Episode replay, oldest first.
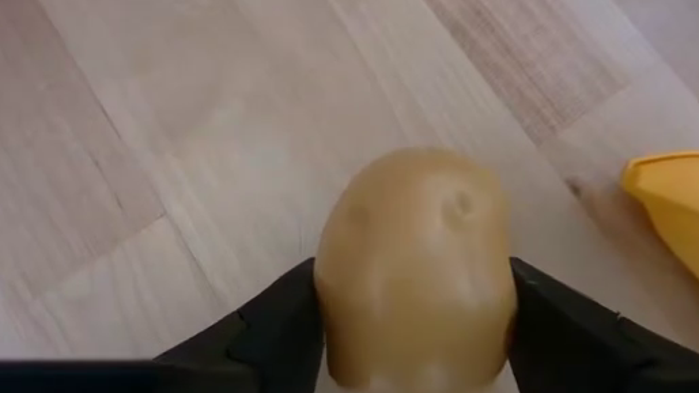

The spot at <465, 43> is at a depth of 5 in.
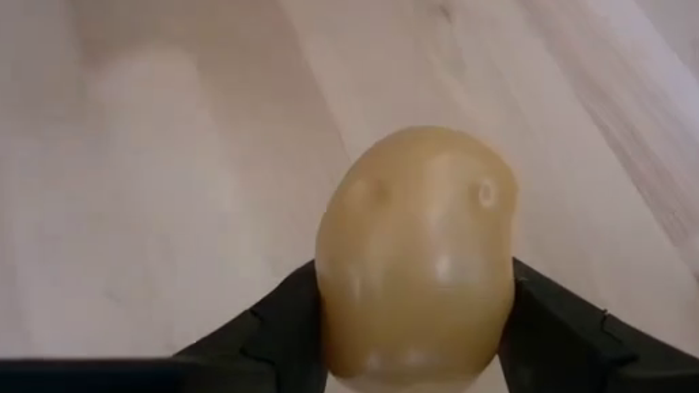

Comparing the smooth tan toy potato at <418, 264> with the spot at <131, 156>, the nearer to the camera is the smooth tan toy potato at <418, 264>.
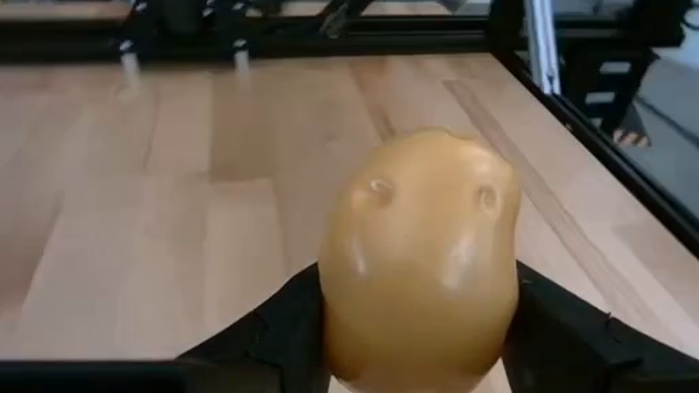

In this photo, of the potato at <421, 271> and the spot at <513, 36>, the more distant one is the spot at <513, 36>.
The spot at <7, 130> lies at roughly 14 in from the camera.
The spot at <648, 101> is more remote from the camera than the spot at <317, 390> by 83 in.
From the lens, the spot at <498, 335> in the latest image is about 3 in away.
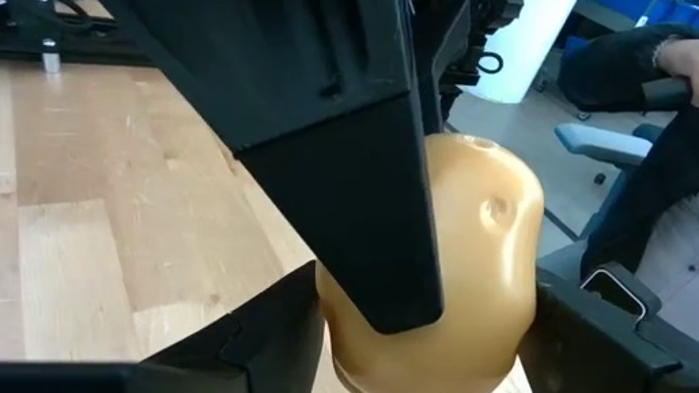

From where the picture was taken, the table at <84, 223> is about 11 in away.
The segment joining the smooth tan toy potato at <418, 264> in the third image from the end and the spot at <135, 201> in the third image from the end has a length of 6 in.
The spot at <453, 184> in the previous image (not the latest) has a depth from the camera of 3 in.
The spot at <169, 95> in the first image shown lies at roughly 5 in from the camera.
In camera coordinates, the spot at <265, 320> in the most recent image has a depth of 3 in.
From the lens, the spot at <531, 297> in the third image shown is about 3 in away.
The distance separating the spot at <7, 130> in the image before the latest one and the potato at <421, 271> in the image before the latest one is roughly 16 in.
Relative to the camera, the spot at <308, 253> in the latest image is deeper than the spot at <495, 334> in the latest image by 9 in.
